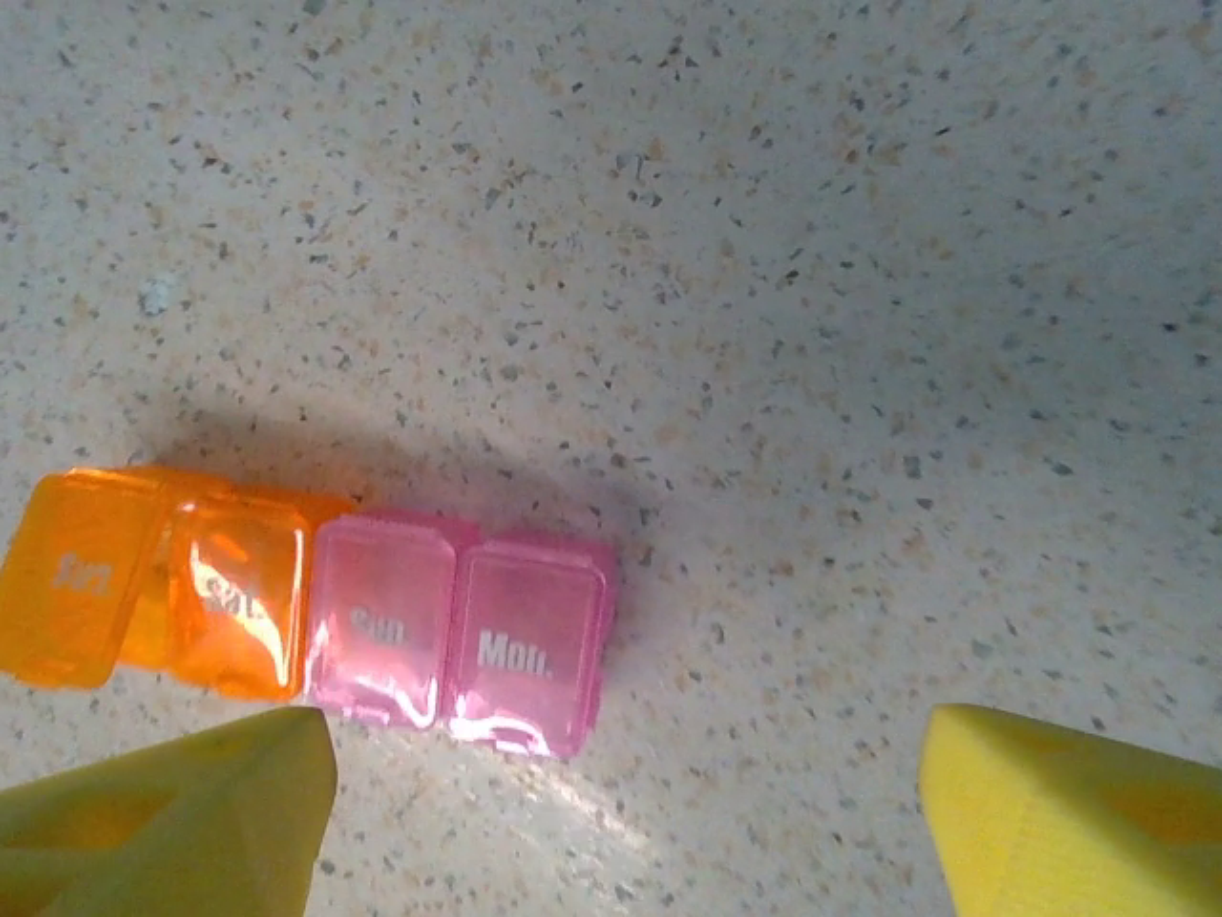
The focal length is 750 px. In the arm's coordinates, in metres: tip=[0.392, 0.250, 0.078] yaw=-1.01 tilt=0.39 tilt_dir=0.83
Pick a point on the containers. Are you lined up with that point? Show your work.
Containers: at (316, 600)
Where the gripper would land: (657, 602)
Error right in the image ≈ -0.064 m
Error up in the image ≈ 0.005 m
Image right, in the arm's axes = (cos(yaw), sin(yaw)) = (cos(-1.01), sin(-1.01)) = (0.532, -0.847)
Image up, in the arm's axes = (-sin(yaw), cos(yaw)) = (0.847, 0.532)
Move = error right × image right + error up × image up = -0.064 × (0.532, -0.847) + 0.005 × (0.847, 0.532) = (-0.030, 0.057) m
Target = tip + move = (0.392, 0.250) + (-0.030, 0.057) = (0.362, 0.307) m
Length of the move = √((-0.030)² + 0.057²) = 0.064 m
Lined up (within 0.02 m)? 0.064 ≥ 0.02, so no
